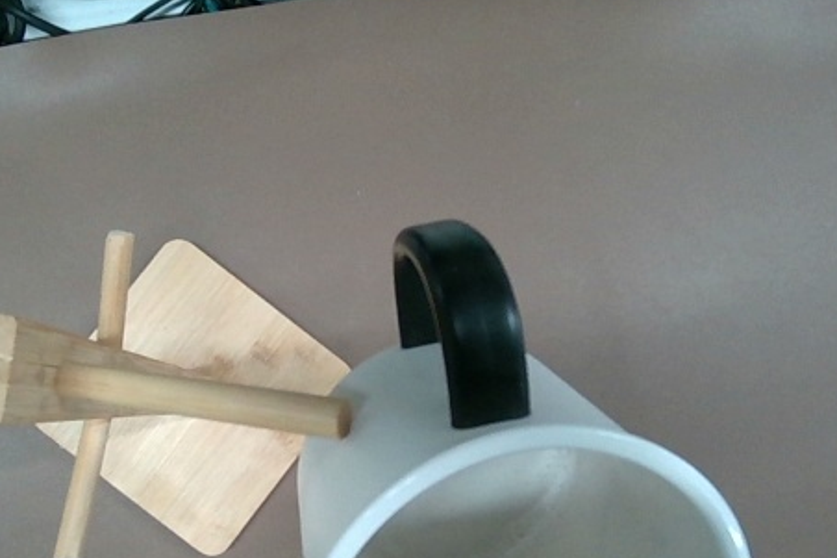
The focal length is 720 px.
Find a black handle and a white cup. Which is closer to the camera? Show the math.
Black handle: at (454, 297), depth ≈ 13.8 cm
White cup: at (528, 542), depth ≈ 22.8 cm
Depths: 13.8 < 22.8
Answer: black handle
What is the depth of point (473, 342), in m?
0.14
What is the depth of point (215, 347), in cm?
48.7
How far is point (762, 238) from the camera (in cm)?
53.5
